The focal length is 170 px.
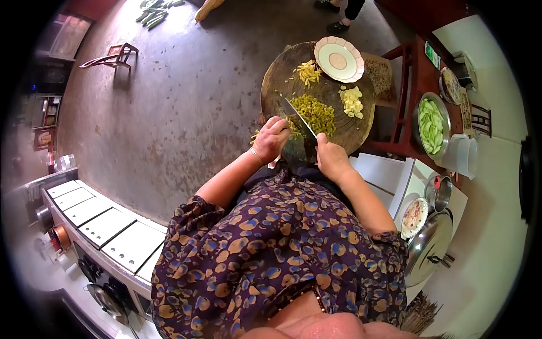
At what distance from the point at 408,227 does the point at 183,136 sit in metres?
1.58

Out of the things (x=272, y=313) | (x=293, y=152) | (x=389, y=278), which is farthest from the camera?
(x=293, y=152)

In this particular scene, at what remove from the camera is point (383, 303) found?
14.1 cm

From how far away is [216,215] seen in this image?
32.3cm

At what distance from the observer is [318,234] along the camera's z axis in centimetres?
23.0

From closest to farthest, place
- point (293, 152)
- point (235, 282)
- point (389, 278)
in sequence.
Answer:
point (235, 282), point (389, 278), point (293, 152)

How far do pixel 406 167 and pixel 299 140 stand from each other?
0.51 meters

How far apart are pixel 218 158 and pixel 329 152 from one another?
108.4 centimetres

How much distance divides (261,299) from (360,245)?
14.9cm

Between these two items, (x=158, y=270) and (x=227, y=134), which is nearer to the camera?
(x=158, y=270)

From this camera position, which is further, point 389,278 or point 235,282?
point 389,278

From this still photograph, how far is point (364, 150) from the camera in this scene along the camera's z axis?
1167mm

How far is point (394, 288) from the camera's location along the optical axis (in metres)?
0.18

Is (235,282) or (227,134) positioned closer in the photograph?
(235,282)

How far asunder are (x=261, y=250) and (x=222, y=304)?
0.273 ft

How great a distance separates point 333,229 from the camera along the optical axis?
0.731ft

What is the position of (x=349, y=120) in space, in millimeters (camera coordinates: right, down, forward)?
(259, -187, 489)

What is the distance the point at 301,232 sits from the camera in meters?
0.23

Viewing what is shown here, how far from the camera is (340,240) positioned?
0.689 feet

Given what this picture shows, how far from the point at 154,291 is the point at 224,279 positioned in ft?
0.38

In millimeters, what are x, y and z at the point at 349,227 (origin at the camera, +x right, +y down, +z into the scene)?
(114, 68, 220)

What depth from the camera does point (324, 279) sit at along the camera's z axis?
0.16 metres

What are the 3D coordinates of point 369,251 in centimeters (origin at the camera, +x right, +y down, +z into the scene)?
(14.5, 10.3, 20.2)
